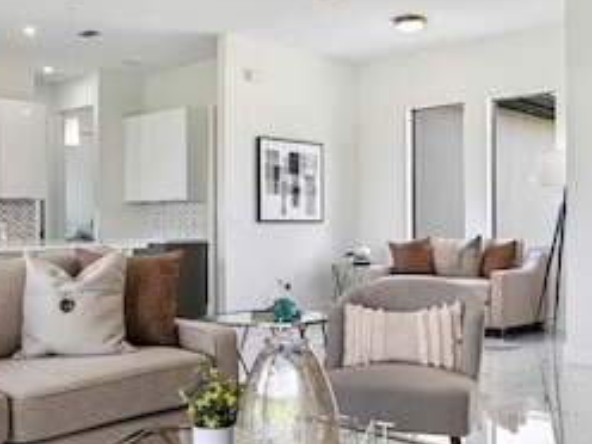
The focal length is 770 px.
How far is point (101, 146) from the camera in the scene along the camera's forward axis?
9304mm

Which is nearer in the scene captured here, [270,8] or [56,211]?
[270,8]

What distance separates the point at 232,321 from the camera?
4.02 meters

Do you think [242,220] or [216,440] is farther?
[242,220]

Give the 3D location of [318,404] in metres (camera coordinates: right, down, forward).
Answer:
(0.05, 0.43, 1.76)

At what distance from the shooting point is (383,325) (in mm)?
3280

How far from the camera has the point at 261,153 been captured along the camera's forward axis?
7.89 meters

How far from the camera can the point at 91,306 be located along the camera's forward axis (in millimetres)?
3129

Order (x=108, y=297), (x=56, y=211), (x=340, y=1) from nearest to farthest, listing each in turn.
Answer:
(x=108, y=297) → (x=340, y=1) → (x=56, y=211)

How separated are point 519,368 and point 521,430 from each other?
1.84m

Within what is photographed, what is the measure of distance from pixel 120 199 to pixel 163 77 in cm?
157

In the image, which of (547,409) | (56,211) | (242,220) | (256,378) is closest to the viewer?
(256,378)

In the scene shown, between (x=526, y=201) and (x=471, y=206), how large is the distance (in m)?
0.56

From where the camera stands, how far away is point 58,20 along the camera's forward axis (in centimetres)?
716

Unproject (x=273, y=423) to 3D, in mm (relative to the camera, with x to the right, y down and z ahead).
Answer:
(-52, 466, 1741)

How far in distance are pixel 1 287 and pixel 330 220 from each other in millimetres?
5776

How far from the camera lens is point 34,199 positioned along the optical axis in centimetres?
802

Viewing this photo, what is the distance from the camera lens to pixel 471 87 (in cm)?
812

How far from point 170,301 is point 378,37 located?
516 cm

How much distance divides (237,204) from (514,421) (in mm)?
4272

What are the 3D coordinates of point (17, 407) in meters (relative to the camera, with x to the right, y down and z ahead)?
(-0.90, 0.60, 2.48)

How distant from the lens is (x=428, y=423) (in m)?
2.81

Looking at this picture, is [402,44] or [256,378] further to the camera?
[402,44]
